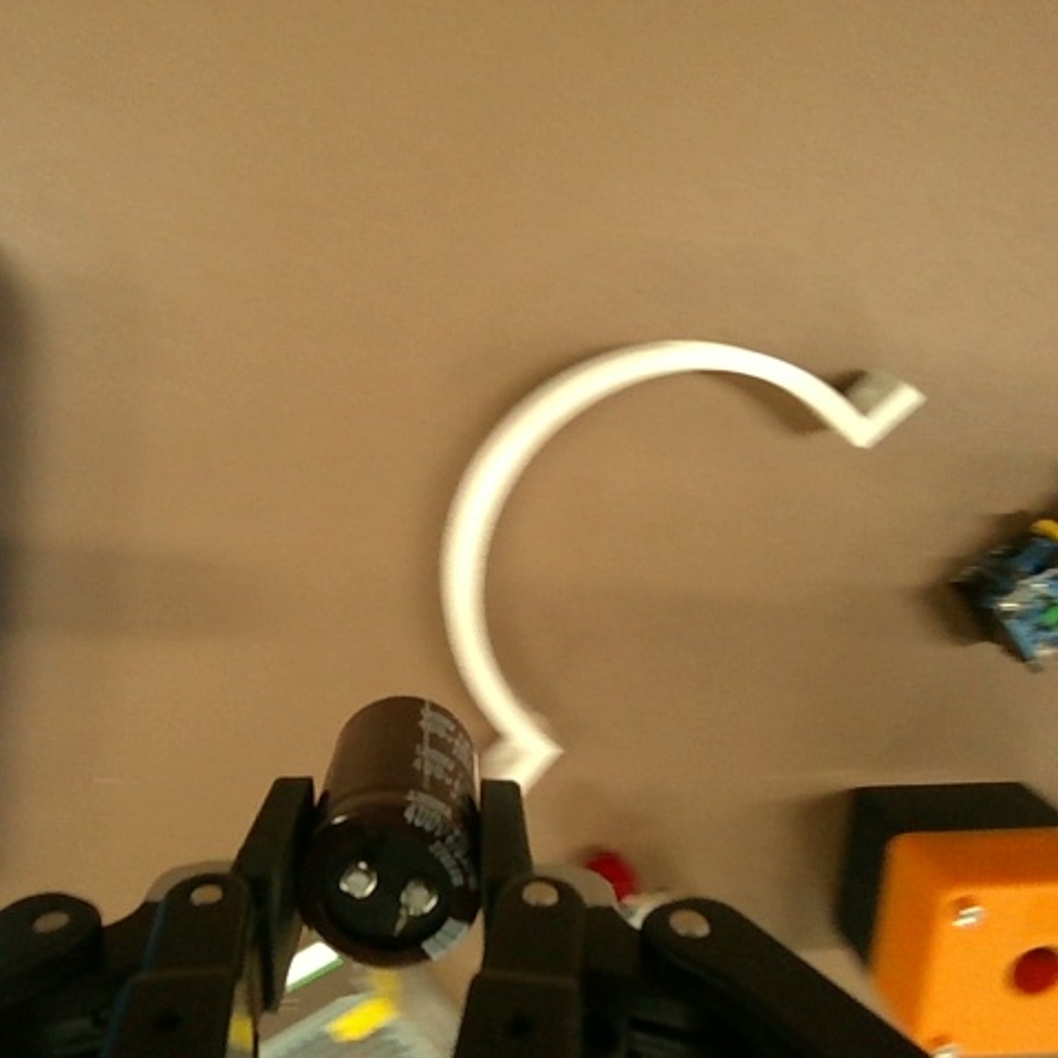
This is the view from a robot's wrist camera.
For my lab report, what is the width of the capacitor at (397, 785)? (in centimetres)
3 cm.

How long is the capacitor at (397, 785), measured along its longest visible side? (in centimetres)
5 cm.

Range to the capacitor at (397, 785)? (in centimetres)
14 cm.

